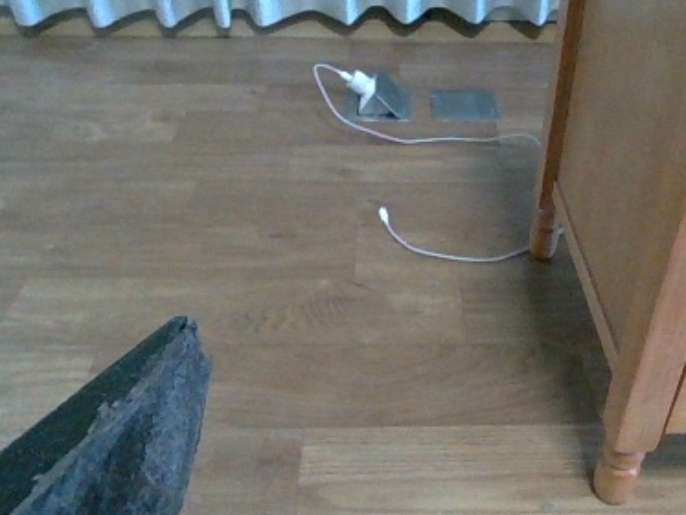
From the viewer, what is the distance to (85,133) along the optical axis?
4.029ft

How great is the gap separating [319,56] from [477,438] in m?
0.95

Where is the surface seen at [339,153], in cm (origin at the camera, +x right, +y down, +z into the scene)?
(-0.4, -16.6, 116.8)

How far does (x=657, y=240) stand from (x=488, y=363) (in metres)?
0.37

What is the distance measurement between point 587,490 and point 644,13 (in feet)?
1.43

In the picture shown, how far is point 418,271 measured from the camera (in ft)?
3.10

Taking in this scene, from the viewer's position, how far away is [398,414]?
0.77m

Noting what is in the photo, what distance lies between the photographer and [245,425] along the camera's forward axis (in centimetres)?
77.0

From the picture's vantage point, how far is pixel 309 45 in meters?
1.51

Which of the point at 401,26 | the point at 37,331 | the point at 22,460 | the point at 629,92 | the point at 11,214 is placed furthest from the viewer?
the point at 401,26

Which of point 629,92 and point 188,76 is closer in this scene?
point 629,92

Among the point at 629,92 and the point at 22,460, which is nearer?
the point at 22,460

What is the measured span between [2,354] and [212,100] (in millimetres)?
612

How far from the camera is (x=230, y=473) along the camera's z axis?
0.72 meters

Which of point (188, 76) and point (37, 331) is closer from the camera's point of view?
point (37, 331)

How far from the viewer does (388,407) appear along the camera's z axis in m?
0.78

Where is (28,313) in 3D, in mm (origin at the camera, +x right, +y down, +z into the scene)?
(-367, 64, 916)

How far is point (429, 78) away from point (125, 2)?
2.099 feet

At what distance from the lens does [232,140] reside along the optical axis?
120.8cm

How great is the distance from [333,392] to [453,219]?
34.3 cm

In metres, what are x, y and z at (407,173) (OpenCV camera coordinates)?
(0.100, -0.129, 1.122)

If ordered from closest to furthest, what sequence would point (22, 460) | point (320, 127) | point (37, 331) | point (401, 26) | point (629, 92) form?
1. point (22, 460)
2. point (629, 92)
3. point (37, 331)
4. point (320, 127)
5. point (401, 26)

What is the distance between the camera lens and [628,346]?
1.820 feet
